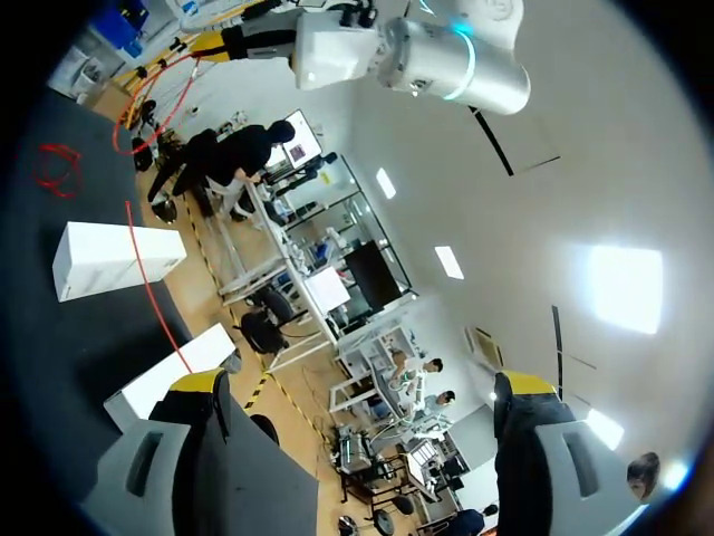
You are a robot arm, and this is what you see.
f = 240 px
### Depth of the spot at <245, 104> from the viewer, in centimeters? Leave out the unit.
217.2

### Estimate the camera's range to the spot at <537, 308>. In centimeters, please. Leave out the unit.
195.2

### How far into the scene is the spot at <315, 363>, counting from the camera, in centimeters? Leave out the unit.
332.1

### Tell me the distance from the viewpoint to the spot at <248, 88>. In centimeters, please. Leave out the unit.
190.8

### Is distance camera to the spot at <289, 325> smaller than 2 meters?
No.

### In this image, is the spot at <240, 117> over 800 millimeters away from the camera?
Yes.

